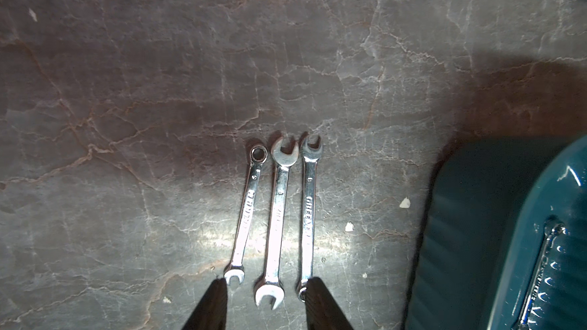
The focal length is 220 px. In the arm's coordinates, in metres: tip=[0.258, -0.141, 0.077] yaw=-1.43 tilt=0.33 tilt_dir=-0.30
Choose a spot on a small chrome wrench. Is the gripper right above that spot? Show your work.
Small chrome wrench: at (311, 154)
Going straight down, the gripper lands at: (253, 220)
Gap right in the image ≈ 0.042 m
Gap up in the image ≈ 0.045 m
Image right, in the arm's axes = (cos(yaw), sin(yaw)) = (cos(-1.43), sin(-1.43)) = (0.140, -0.990)
Image up, in the arm's axes = (-sin(yaw), cos(yaw)) = (0.990, 0.140)
Move = gap right × image right + gap up × image up = 0.042 × (0.140, -0.990) + 0.045 × (0.990, 0.140) = (0.050, -0.035) m
New position = tip + move = (0.258, -0.141) + (0.050, -0.035) = (0.308, -0.176) m
Distance to move = √(0.050² + (-0.035)²) = 0.061 m
Lined up (within 0.02 m)? 0.061 ≥ 0.02, so no
